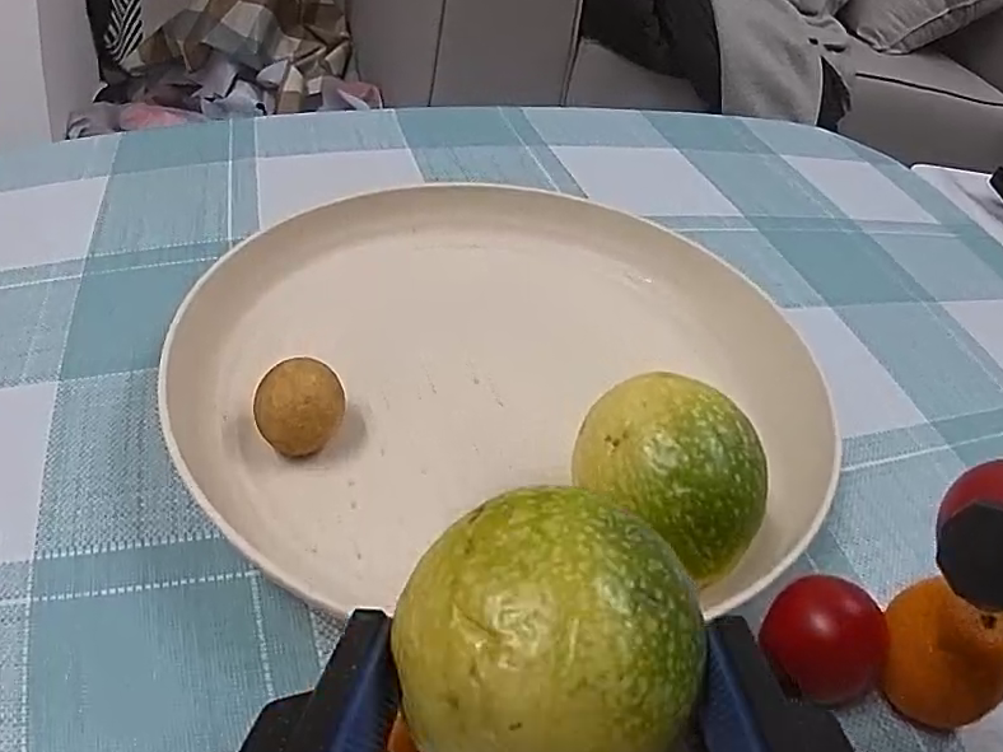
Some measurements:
If you stood in front of the camera facing into its lens, which hand would be on the side of the small round brown fruit @ x=299, y=405: right or left?
Answer:
Right
With the camera held level facing north, which way from centre lies the small round brown fruit @ x=299, y=405, east or west?
Answer:
West
